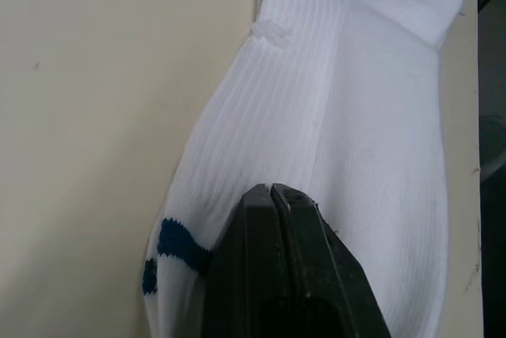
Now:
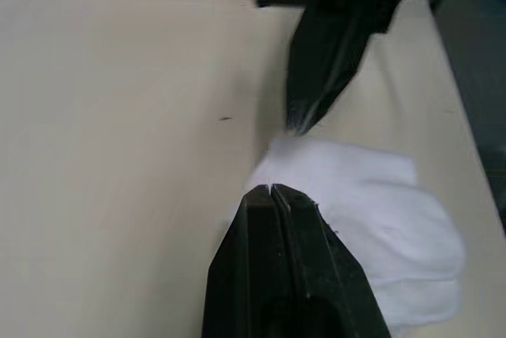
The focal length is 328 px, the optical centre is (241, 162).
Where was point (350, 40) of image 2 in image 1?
moved
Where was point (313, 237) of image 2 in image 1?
on the gripper
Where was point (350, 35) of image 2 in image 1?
moved
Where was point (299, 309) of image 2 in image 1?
on the gripper
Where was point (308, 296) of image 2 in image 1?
on the gripper
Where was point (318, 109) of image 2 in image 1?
moved
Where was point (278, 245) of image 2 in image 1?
on the gripper
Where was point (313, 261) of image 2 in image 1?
on the gripper
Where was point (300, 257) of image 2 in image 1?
on the gripper
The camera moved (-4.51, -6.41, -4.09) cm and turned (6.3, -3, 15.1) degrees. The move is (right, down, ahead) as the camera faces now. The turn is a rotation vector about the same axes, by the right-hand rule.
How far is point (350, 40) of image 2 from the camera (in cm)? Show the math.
Match in image 1: it moved, so can't triangulate
Depth ≈ 13.5 cm
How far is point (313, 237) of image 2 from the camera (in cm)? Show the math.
Match in image 1: it moves with the camera, so can't triangulate
Depth ≈ 6.7 cm
